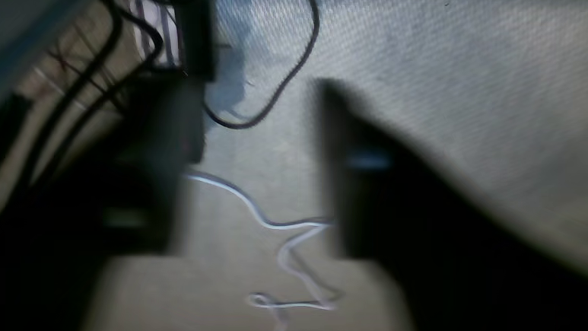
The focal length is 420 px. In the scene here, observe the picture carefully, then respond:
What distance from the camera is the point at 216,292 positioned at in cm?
95.7

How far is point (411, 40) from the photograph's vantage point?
1.933 feet

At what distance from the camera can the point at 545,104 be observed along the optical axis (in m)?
0.670

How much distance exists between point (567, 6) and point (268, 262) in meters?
0.669

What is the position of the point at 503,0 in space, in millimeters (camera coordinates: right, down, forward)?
(270, -215, 561)

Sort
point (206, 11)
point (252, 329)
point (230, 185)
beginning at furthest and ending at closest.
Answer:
point (252, 329) → point (230, 185) → point (206, 11)

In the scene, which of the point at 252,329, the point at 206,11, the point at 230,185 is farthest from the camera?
the point at 252,329

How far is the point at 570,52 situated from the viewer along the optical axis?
24.27 inches

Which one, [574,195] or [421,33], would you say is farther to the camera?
[574,195]

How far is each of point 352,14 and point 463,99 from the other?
224 mm

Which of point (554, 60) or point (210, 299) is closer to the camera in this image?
point (554, 60)

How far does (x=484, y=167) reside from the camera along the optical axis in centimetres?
74.3

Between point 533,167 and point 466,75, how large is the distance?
0.765 ft

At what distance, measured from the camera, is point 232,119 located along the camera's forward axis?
0.665m

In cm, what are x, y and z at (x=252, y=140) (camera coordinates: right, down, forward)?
(-7.0, -4.2, 68.4)

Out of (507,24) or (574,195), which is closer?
(507,24)

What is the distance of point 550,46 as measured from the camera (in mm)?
607

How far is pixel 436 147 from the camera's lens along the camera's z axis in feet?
2.335

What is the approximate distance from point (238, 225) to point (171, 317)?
0.365 metres

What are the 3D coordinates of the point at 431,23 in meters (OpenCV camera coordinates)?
(0.184, -0.192, 0.575)

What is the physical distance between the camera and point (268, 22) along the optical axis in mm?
566

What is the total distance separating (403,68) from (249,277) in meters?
0.556

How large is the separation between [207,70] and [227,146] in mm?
157
